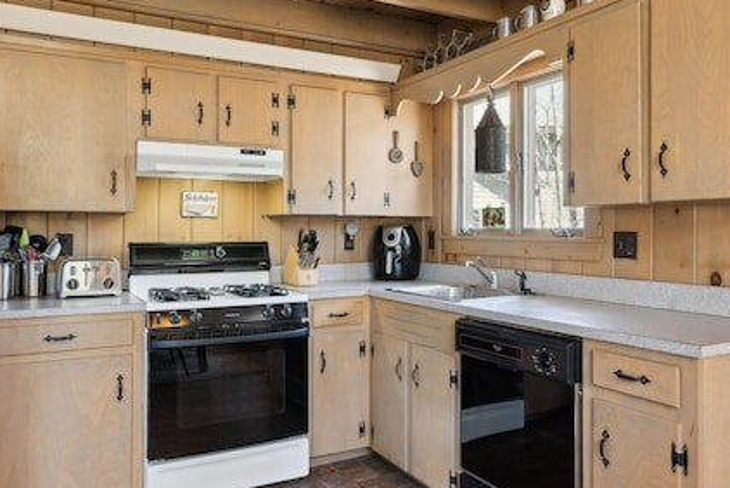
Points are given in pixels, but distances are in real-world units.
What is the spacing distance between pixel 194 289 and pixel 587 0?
2.32 m

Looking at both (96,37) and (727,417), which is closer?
(727,417)

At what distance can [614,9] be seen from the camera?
2.34m

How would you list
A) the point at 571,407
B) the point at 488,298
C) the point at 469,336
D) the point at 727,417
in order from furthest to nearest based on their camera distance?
the point at 488,298, the point at 469,336, the point at 571,407, the point at 727,417

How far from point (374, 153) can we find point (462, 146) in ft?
1.87

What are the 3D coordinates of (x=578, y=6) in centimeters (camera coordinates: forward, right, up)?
(252, 90, 100)

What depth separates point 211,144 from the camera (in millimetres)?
3224

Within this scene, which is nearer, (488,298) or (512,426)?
(512,426)

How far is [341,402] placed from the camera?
327 centimetres

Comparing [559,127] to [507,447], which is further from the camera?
[559,127]

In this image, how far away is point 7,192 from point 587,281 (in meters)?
2.72

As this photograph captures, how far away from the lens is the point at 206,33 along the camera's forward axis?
3457 mm

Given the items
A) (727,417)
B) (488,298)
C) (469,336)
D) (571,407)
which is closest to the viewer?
(727,417)

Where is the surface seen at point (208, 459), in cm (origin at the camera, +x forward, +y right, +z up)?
(285, -73, -100)

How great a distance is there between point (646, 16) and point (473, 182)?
5.42 ft

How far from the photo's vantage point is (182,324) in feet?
9.09

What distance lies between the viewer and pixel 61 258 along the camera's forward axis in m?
2.99

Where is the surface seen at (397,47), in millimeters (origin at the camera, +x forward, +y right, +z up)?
(3952, 208, 1296)

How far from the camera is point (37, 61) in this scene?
2.83 metres

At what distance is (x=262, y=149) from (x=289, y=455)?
5.32 ft

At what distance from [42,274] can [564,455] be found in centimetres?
248

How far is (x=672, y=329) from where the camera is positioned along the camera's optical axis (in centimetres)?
199

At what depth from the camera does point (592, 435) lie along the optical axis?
2.06 meters
